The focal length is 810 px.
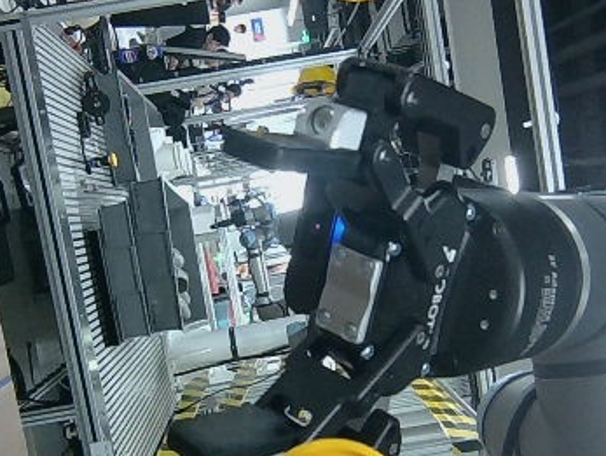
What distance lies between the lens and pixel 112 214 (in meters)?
2.17

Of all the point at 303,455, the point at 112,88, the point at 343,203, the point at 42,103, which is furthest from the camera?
the point at 112,88

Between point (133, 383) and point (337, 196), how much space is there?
2238mm

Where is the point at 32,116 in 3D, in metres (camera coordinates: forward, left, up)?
(1.905, 0.632, 0.260)

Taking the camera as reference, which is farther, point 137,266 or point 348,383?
point 137,266

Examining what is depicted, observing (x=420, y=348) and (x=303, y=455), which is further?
(x=420, y=348)

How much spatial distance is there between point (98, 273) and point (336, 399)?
1959 mm

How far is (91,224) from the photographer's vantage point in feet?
7.10

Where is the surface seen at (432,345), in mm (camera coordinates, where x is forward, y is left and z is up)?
(272, -44, -40)

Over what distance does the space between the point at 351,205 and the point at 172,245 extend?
1.98m

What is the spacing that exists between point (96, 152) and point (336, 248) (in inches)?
87.81

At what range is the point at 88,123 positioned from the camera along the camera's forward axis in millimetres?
2377

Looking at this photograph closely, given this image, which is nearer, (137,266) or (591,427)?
(591,427)

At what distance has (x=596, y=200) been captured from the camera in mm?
387

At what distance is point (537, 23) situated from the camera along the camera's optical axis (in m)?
1.45

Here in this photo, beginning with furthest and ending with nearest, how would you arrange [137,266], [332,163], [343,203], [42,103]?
1. [137,266]
2. [42,103]
3. [343,203]
4. [332,163]

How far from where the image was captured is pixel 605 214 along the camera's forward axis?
37.0 centimetres

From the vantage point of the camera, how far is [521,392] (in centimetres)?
47.7

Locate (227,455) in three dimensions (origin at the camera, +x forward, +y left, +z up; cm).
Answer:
(25.1, 2.4, -7.2)

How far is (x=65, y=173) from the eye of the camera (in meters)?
2.00

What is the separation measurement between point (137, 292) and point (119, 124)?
27.36 inches

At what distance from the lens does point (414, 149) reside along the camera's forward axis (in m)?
0.25

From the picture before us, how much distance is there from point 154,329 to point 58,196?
46.1 centimetres
